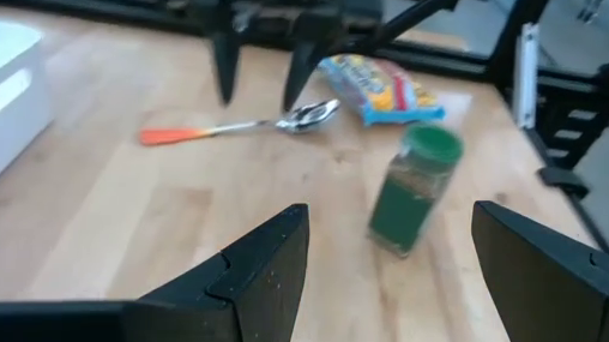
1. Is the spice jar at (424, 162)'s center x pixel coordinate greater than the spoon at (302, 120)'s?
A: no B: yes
B
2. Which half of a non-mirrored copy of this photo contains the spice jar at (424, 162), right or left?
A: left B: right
B
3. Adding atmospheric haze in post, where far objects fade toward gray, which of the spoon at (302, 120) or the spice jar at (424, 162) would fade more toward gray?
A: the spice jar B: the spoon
B
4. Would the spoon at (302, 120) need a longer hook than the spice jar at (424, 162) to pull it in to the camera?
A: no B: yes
B
